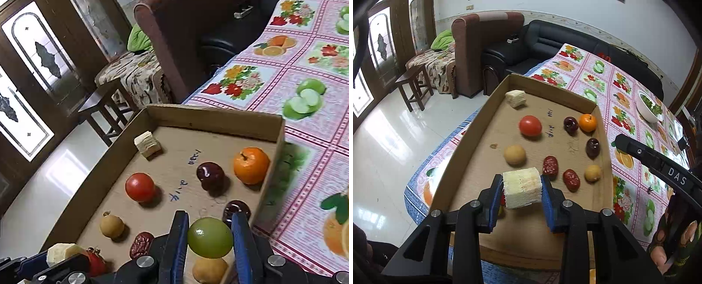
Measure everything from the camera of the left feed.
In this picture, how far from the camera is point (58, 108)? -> ~275.7 centimeters
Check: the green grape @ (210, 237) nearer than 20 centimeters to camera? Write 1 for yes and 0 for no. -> 1
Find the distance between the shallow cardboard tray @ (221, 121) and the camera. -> ~26.8 centimeters
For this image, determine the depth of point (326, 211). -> ~16.2 centimeters
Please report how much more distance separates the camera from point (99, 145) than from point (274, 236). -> ~210.7 centimeters
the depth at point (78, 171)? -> ~213.2 centimeters
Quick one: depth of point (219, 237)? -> ~10.7 centimeters
